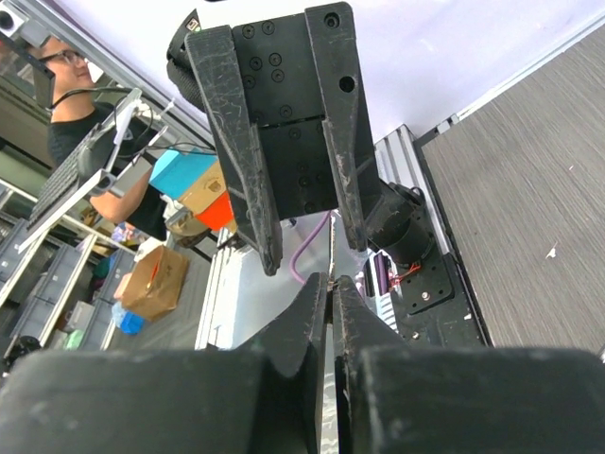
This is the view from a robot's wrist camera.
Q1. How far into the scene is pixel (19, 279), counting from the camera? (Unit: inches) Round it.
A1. About 144 in from the camera.

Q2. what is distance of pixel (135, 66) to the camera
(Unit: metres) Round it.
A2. 0.71 m from the camera.

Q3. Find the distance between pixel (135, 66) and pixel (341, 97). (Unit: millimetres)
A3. approx 641 mm

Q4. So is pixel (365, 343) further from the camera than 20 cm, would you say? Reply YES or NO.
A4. NO

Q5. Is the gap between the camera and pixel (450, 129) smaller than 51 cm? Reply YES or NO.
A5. NO

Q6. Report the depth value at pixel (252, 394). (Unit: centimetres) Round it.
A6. Pixel (252, 394) sits about 3 cm away.

